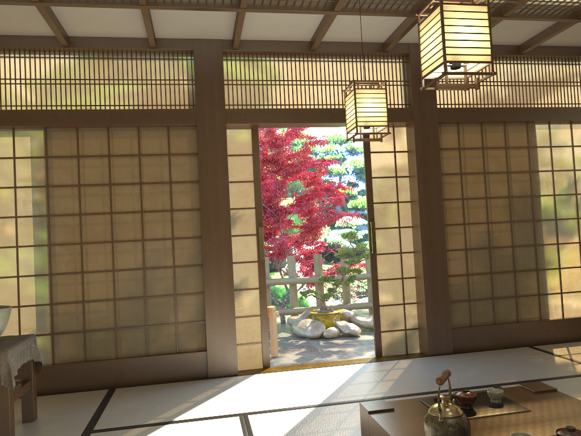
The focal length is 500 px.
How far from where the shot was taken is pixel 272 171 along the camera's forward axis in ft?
24.1

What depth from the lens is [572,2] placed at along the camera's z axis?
4052 millimetres

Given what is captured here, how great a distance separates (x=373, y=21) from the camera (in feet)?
14.1

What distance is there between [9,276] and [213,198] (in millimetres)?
1801

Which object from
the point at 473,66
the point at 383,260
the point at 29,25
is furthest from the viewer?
the point at 383,260

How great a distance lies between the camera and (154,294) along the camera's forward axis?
441 cm

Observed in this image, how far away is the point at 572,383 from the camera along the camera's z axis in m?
3.70

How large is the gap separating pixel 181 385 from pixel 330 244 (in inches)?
286

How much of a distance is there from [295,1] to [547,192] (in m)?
3.23

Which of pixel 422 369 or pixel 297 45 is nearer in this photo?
pixel 422 369

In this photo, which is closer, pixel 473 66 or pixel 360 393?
pixel 473 66

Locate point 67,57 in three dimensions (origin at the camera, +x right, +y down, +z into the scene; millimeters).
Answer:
(-1932, -1391, 4366)

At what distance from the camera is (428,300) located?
15.6 ft

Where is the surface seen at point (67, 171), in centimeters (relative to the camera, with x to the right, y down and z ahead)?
(-192, -40, 432)

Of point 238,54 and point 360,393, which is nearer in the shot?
point 360,393

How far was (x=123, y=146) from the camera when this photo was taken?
4.42 metres

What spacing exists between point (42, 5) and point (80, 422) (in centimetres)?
290

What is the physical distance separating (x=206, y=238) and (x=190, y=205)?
0.33 m

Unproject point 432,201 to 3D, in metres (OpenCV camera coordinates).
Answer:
(1.36, -0.16, 4.82)

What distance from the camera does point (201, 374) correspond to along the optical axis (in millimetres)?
4400

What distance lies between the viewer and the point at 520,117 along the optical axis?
198 inches

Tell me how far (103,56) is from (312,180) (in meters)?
4.43

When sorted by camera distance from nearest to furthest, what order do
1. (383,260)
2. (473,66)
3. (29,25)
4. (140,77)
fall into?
(473,66)
(29,25)
(140,77)
(383,260)
